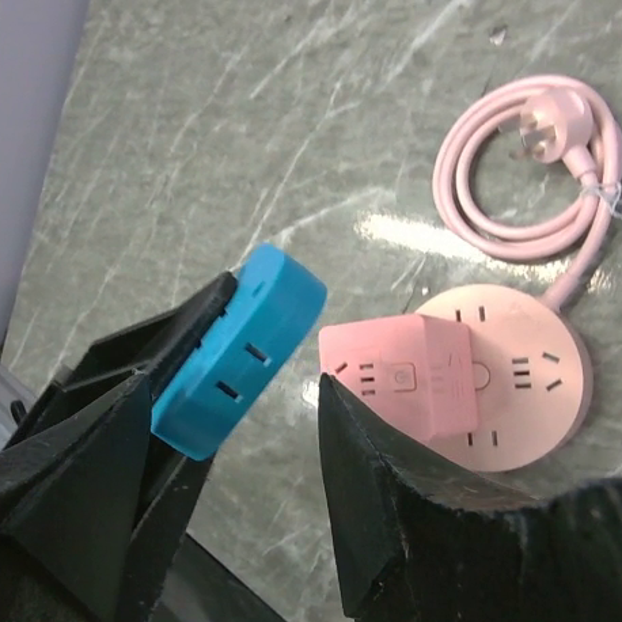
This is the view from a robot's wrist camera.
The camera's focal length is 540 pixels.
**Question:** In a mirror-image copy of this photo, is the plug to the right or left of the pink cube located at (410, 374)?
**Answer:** Right

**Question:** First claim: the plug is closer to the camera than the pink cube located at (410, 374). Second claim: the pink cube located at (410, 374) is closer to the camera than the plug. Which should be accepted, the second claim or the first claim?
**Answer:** The first claim

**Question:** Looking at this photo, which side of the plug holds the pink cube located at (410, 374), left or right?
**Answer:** Right

